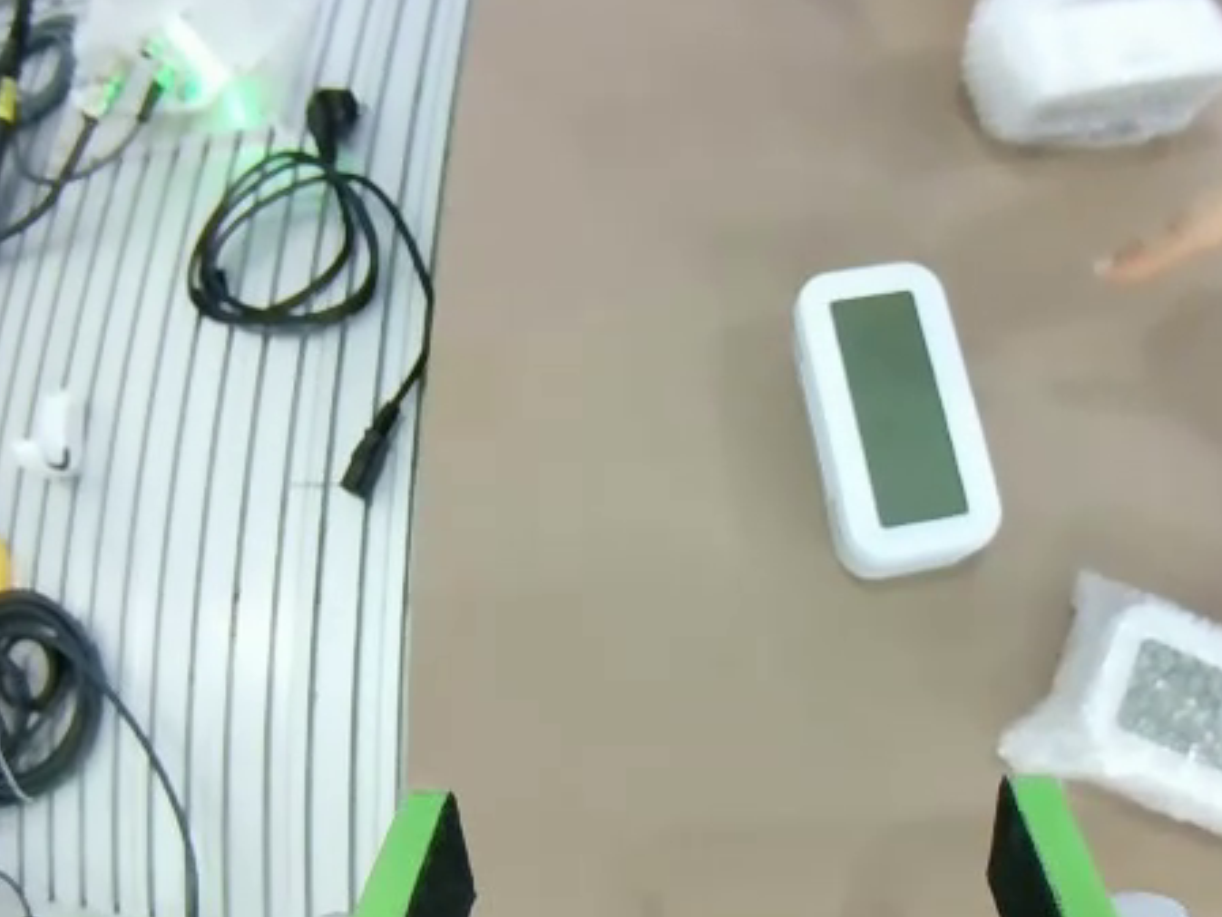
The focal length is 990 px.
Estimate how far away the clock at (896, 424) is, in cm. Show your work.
True size ~ 14.1 cm
Edge pixels: (864, 267), (927, 570)
Size in the image = sqrt((927 - 864)**2 + (570 - 267)**2) = 309 px
Distance from the camera = focal length * true size / size in the image = 990 * 14.1 / 309 = 45.2 cm
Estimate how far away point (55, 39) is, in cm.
70.3
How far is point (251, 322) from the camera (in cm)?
62.7
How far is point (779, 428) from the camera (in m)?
0.473
